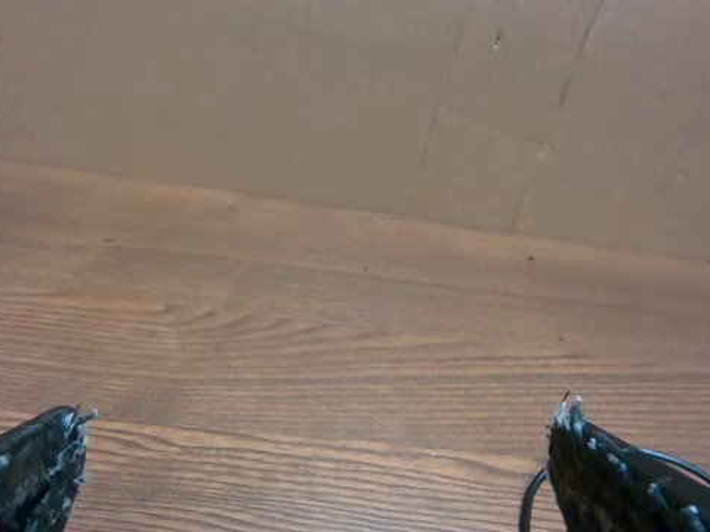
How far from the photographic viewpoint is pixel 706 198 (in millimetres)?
673

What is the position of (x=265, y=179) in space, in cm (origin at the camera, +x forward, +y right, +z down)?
(60.1, -11.4, -10.9)

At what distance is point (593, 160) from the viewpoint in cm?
63.0

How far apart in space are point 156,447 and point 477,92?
1.652 feet

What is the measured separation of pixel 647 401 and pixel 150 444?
1.246ft

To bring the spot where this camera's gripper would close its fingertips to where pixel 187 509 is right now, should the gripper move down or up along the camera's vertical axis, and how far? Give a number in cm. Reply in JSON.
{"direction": "down", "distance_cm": 9.4}

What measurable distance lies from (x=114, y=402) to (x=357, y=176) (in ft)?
1.332

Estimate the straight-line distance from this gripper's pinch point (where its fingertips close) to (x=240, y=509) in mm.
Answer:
192

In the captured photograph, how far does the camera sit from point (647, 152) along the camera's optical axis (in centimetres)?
63.2

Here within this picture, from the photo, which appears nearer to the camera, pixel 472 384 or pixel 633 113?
pixel 472 384

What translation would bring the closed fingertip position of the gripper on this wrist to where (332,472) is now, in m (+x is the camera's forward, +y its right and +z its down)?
(0.188, -0.007, 0.088)

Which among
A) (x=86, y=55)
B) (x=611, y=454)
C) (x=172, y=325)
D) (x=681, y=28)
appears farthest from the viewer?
(x=681, y=28)

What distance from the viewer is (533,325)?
1.537 feet

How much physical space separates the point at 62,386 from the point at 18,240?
203 millimetres

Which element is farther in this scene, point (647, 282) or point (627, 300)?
point (647, 282)

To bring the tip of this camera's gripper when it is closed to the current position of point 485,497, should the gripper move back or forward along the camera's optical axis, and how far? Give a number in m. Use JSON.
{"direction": "forward", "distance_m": 0.196}

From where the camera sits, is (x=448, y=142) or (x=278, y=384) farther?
(x=448, y=142)

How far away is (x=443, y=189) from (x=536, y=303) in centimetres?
19.9

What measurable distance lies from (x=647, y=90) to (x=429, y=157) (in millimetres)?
266

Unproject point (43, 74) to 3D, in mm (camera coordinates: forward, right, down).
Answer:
(515, -351, -216)

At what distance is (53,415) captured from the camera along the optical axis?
8.3cm

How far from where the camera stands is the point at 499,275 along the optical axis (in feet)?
1.783

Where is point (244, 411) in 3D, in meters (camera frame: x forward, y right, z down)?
(0.308, -0.072, 0.095)

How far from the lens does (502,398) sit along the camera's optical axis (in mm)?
372

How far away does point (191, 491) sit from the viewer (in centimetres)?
25.4

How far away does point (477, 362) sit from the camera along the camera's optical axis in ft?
1.316

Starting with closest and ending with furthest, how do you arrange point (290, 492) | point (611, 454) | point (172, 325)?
point (611, 454), point (290, 492), point (172, 325)
